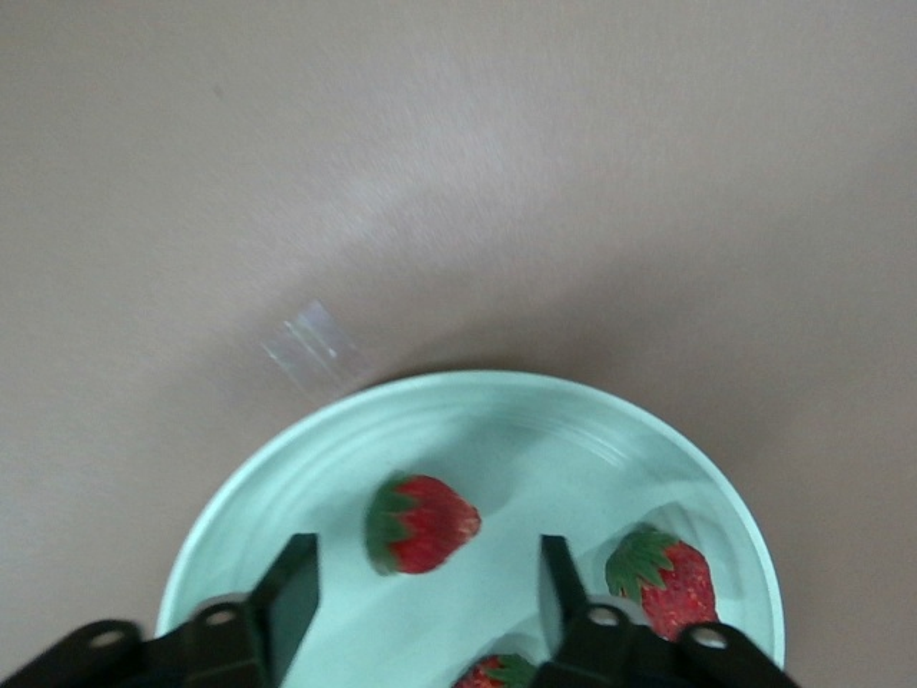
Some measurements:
To bring the tool in line with the plate at x=546, y=432, nudge it right.
